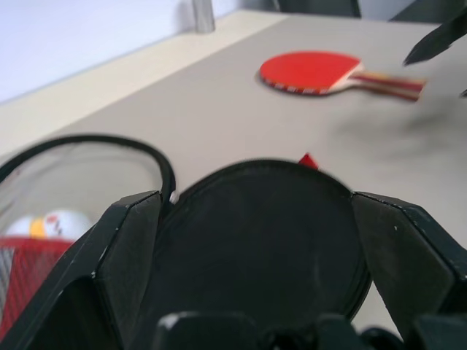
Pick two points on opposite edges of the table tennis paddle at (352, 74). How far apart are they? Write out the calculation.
True size ≈ 24.7 cm
Opposite edges: (260, 69), (421, 78)
Apparent size = √((421 − 260)² + (78 − 69)²) = 161 px
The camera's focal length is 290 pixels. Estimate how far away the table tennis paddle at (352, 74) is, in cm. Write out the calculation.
Distance = focal length × true size ÷ apparent size = 290 × 24.7 ÷ 161 = 44.5 cm
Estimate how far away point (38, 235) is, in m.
0.210
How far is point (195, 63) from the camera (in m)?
0.568
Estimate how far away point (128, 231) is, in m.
0.072
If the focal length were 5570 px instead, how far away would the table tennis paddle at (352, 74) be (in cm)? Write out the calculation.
Distance = focal length × true size ÷ apparent size = 5570 × 24.7 ÷ 161 = 854.5 cm
